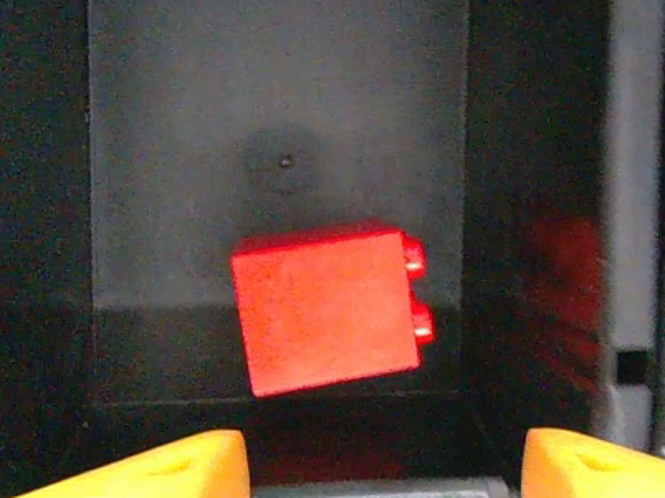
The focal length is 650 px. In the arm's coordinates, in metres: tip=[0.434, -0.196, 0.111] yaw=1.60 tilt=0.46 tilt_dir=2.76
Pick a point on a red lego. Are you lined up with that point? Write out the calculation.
Red lego: pixel (326, 310)
Going straight down, the gripper lands at: (337, 370)
Error right in the image ≈ -0.003 m
Error up in the image ≈ 0.014 m
Image right, in the arm's axes = (cos(yaw), sin(yaw)) = (cos(1.60), sin(1.60)) = (-0.029, 1.000)
Image up, in the arm's axes = (-sin(yaw), cos(yaw)) = (-1.000, -0.029)
Move = error right * image right + error up * image up = -0.003 * (-0.029, 1.000) + 0.014 * (-1.000, -0.029) = (-0.014, -0.003) m
Target = tip + move = (0.434, -0.196) + (-0.014, -0.003) = (0.420, -0.199) m
Length of the move = sqrt((-0.014)^2 + (-0.003)^2) = 0.014 m
Lined up (within 0.02 m)? 0.014 < 0.02, so yes
